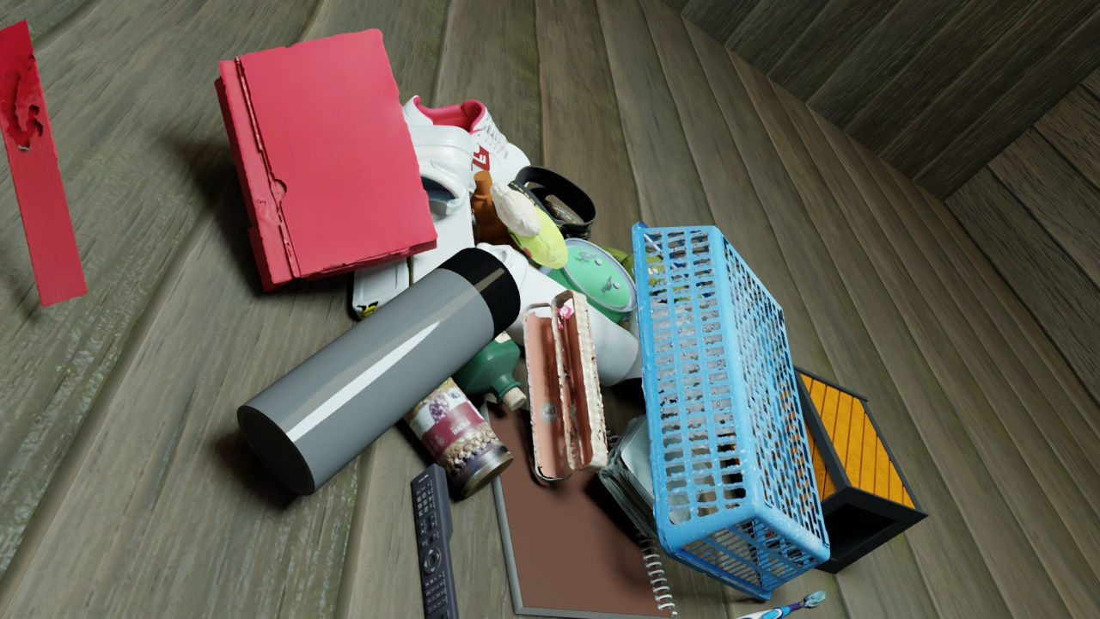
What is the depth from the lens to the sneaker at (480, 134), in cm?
104.3
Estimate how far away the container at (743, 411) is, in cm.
82.9
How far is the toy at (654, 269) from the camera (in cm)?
112.9
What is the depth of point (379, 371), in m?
0.602
